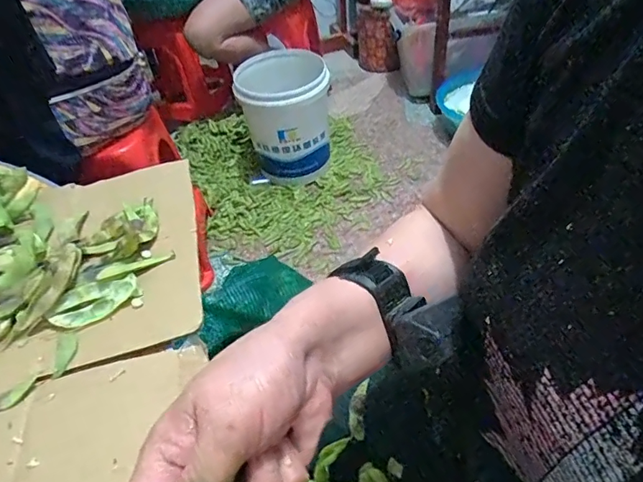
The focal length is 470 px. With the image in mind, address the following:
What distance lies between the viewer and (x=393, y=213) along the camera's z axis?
4.863 ft

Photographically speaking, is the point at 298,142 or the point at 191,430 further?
the point at 298,142

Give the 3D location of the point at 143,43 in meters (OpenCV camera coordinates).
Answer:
(-0.605, -0.671, 1.596)

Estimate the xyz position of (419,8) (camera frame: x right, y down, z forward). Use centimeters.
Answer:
(39.3, -93.5, 188.7)

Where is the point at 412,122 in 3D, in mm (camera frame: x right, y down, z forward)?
(356, -466, 1838)

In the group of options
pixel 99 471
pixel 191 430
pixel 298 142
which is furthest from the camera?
pixel 298 142

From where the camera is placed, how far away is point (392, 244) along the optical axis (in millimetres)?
347

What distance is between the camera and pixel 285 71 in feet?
4.650

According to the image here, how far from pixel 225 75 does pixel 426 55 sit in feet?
3.144

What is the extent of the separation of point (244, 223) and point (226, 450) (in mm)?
1315

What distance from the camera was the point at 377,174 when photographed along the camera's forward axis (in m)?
1.614

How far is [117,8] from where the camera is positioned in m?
0.967

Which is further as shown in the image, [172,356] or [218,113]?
[218,113]

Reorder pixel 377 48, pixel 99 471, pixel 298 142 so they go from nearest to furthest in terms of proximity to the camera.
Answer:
pixel 99 471
pixel 298 142
pixel 377 48

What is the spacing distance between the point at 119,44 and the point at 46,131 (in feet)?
0.817

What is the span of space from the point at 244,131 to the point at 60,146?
2.809 ft

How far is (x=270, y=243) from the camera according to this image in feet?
4.650

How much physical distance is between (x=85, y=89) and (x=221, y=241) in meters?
0.600

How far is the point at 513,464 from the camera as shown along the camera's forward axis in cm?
27.5

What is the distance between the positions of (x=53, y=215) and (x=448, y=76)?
5.220ft

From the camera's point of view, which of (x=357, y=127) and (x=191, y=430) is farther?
(x=357, y=127)

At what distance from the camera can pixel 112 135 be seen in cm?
106.0

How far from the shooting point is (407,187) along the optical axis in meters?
1.550
